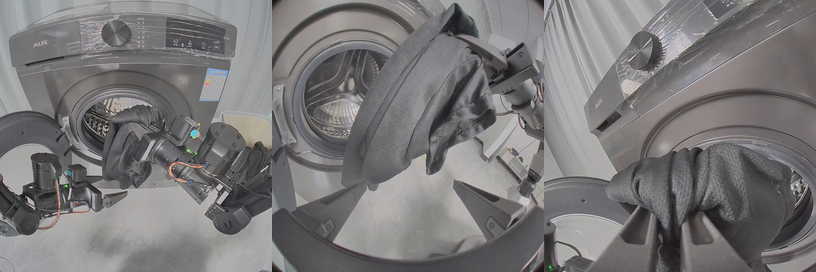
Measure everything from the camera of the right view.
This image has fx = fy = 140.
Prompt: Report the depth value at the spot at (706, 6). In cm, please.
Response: approx. 12.4 cm

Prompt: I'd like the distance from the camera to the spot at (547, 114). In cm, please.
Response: approx. 209.3 cm

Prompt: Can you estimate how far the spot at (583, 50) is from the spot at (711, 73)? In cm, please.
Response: approx. 135.9 cm

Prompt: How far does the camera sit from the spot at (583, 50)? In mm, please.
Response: approx. 922 mm

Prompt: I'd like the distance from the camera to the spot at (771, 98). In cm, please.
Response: approx. 14.9 cm

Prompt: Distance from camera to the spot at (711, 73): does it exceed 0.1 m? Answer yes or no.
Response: yes

